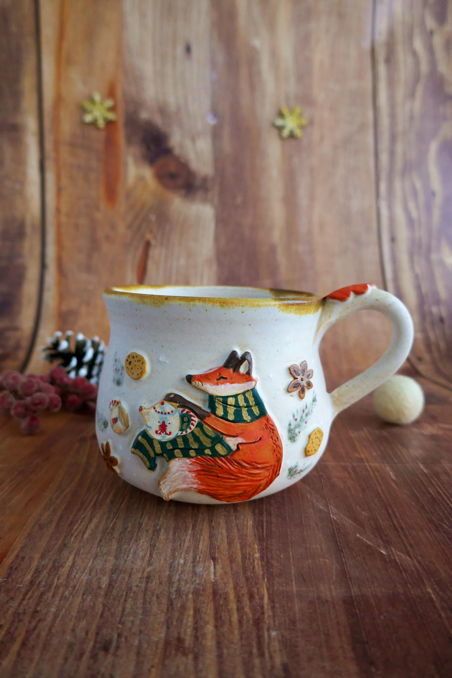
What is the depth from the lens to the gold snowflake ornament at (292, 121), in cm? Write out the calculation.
Edge pixels: (272, 123), (307, 123)
Real size across the line of sight ≈ 3.4 cm
Size in pixels = 307 − 272 = 35 px
Focal length ≈ 470 px
Depth = focal length × real size ÷ size in pixels = 470 × 3.4 ÷ 35 = 45.7 cm
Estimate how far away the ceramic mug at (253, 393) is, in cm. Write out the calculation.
Edge pixels: (103, 361), (405, 361)
Real size across the line of sight ≈ 13.2 cm
Size in pixels = 405 − 103 = 302 px
Depth = focal length × real size ÷ size in pixels = 470 × 13.2 ÷ 302 = 20.5 cm
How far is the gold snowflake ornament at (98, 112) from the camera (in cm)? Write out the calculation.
Edge pixels: (98, 92), (98, 128)
Real size across the line of sight ≈ 3.5 cm
Size in pixels = 128 − 92 = 36 px
Depth = focal length × real size ÷ size in pixels = 470 × 3.5 ÷ 36 = 45.7 cm
